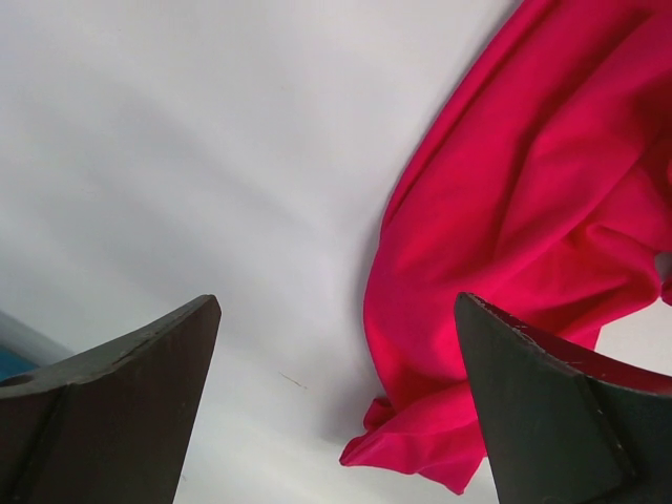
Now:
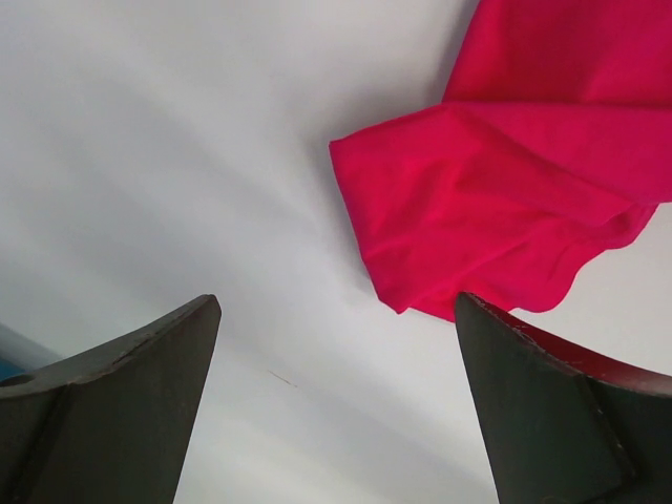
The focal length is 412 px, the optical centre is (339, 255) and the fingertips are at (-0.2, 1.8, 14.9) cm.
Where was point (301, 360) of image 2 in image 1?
[309, 362]
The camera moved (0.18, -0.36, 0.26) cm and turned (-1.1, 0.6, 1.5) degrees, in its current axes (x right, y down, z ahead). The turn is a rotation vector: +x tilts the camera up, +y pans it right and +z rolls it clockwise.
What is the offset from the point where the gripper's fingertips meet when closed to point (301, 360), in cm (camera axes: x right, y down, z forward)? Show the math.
Match in image 1: (309, 362)
Lens distortion: small
With the camera's turn undone = (309, 362) rotated by (1.1, -0.6, -1.5) degrees = (308, 354)
Disparity in x = 308 − 301 = 7 px, too small to triangulate
Estimated depth ≈ 28.8 cm
Right of the camera = (x − centre x) × depth / focal length = (301 − 339) × 28.8 / 412 = -2.7 cm
Down from the camera = (y − centre y) × depth / focal length = (360 − 255) × 28.8 / 412 = 7.3 cm
From the fingertips = (right, down, depth) − fingertips = (-2.7, 7.3, 28.8) − (-0.2, 1.8, 14.9) = (-2.5, 5.5, 13.9) cm
Would closing now pinch that exact spot? no
